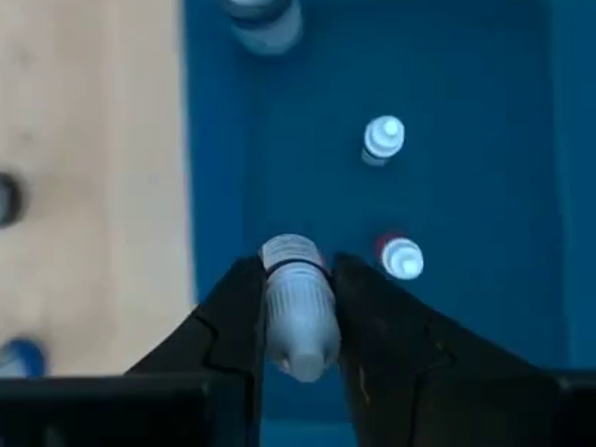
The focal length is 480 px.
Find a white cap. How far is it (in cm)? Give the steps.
Position in the image: (400, 258)
Endpoints: (380, 259), (422, 259)
Size in pixels = 422 - 380 = 42 px
True size ≈ 1.8 cm
Depth = focal length · true size / size in pixels = 480 · 1.8 / 42 = 20.6 cm
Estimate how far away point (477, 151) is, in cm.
25.4
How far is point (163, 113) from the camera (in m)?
0.283
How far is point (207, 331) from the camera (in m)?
0.069
